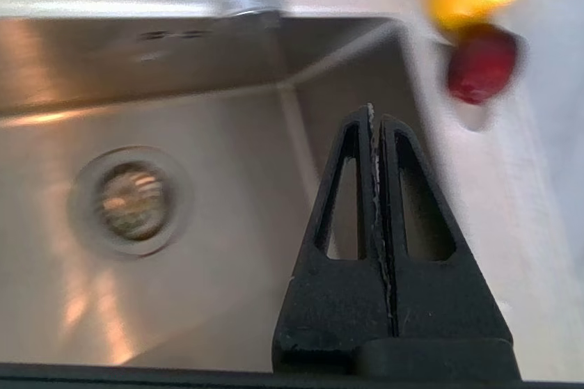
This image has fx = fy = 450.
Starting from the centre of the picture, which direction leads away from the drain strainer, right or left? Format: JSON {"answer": "right"}
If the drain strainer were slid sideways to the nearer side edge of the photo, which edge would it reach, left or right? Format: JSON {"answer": "left"}
